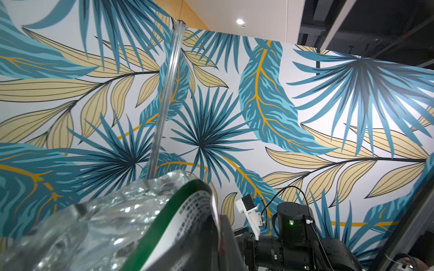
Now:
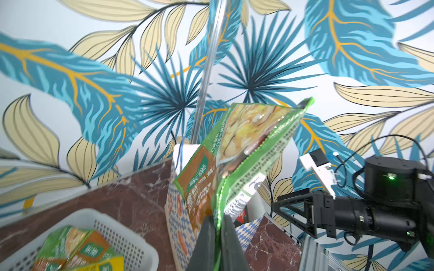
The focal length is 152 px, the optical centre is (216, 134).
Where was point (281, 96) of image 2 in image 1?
[228, 155]
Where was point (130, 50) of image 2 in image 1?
[68, 124]
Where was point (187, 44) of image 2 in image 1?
[136, 106]
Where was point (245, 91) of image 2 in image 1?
[197, 147]
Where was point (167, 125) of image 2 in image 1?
[115, 185]
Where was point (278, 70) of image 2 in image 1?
[223, 133]
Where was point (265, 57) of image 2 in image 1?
[212, 120]
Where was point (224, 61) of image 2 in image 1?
[176, 118]
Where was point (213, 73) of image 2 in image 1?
[165, 127]
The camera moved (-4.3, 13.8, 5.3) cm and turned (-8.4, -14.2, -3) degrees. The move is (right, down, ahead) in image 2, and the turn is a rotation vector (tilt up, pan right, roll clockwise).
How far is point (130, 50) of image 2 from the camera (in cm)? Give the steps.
Same point in image 1: (68, 124)
Lens distortion: small, but non-square pixels can throw off triangulation
Depth ~ 51.6 cm
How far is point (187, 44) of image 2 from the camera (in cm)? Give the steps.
Same point in image 1: (136, 106)
Lens distortion: small, but non-square pixels can throw off triangulation
Depth ~ 67.0 cm
